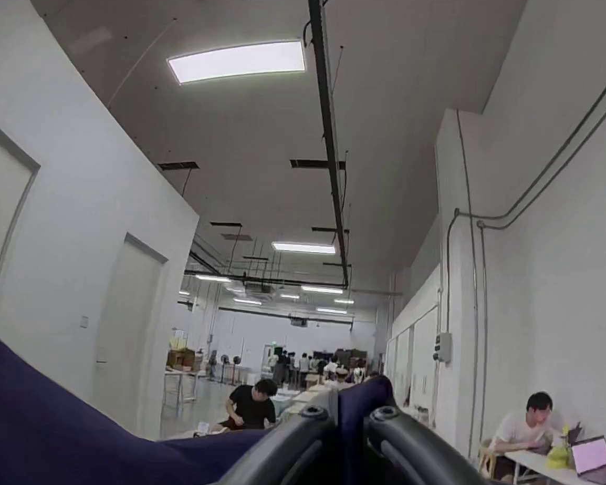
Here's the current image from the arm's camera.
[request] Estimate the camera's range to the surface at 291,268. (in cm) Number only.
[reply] 866
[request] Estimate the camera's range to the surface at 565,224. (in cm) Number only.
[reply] 195
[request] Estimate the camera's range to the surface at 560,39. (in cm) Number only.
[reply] 174
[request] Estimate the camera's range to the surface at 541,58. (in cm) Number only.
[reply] 217
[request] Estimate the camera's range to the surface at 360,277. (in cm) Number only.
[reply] 765
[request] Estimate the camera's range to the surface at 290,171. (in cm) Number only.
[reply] 650
